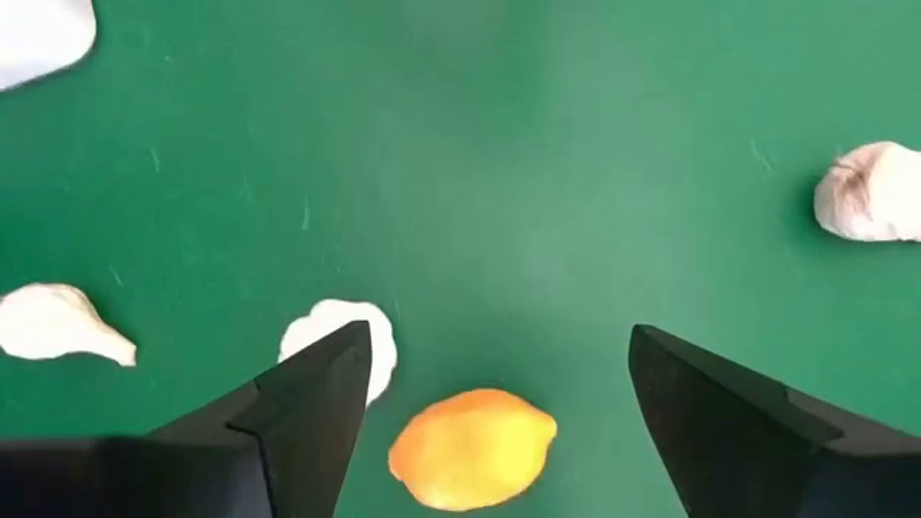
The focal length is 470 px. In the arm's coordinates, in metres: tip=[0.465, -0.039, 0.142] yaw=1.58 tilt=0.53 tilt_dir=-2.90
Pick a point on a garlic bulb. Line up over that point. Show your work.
Garlic bulb: at (868, 192)
Going straight down, the gripper lands at: (517, 337)
Error right in the image ~ 0.158 m
Error up in the image ~ 0.064 m
Image right, in the arm's axes = (cos(yaw), sin(yaw)) = (cos(1.58), sin(1.58)) = (-0.009, 1.000)
Image up, in the arm's axes = (-sin(yaw), cos(yaw)) = (-1.000, -0.009)
Move = error right * image right + error up * image up = 0.158 * (-0.009, 1.000) + 0.064 * (-1.000, -0.009) = (-0.065, 0.157) m
Target = tip + move = (0.465, -0.039) + (-0.065, 0.157) = (0.400, 0.118) m
Distance to move = sqrt((-0.065)**2 + 0.157**2) = 0.170 m
Lined up to begin with (within 0.02 m)? 0.170 >= 0.02, so no
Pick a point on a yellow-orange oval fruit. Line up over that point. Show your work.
Yellow-orange oval fruit: at (468, 451)
Going straight down, the gripper lands at: (517, 337)
Error right in the image ~ -0.021 m
Error up in the image ~ -0.049 m
Image right, in the arm's axes = (cos(yaw), sin(yaw)) = (cos(1.58), sin(1.58)) = (-0.009, 1.000)
Image up, in the arm's axes = (-sin(yaw), cos(yaw)) = (-1.000, -0.009)
Move = error right * image right + error up * image up = -0.021 * (-0.009, 1.000) + (-0.049) * (-1.000, -0.009) = (0.049, -0.021) m
Target = tip + move = (0.465, -0.039) + (0.049, -0.021) = (0.514, -0.060) m
Distance to move = sqrt(0.049**2 + (-0.021)**2) = 0.053 m
Lined up to begin with (within 0.02 m)? 0.053 >= 0.02, so no
